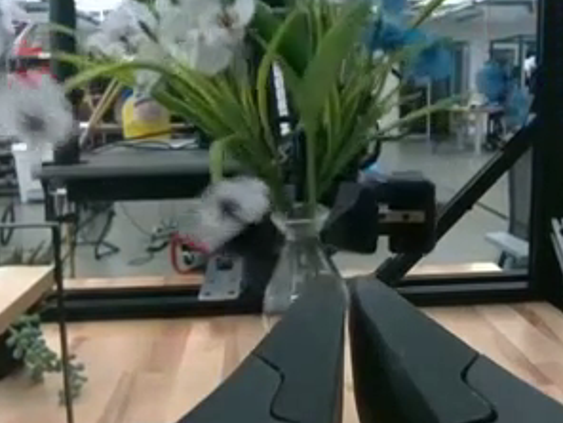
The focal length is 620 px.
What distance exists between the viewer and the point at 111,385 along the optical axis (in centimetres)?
58.1

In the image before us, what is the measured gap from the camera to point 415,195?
0.511 m

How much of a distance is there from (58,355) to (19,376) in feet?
0.148

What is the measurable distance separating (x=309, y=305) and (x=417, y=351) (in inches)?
0.79

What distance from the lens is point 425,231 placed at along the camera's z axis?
51.4 cm

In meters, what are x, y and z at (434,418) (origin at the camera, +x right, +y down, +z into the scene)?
(0.015, 0.021, 0.062)

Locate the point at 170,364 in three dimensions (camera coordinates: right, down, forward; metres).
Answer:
(-0.111, 0.152, 0.620)

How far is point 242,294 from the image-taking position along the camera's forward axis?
2.475 feet

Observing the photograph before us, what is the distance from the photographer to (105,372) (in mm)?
608

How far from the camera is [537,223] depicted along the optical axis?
768mm

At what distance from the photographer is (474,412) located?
0.061 metres

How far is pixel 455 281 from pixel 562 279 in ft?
0.426

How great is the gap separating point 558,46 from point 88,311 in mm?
642

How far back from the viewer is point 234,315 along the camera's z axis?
29.55 inches

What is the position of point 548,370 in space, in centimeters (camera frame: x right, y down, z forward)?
(26.0, 15.4, 59.6)

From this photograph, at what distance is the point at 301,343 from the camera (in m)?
0.078

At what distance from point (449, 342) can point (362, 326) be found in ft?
0.046

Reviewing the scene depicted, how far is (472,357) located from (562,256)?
2.460 feet
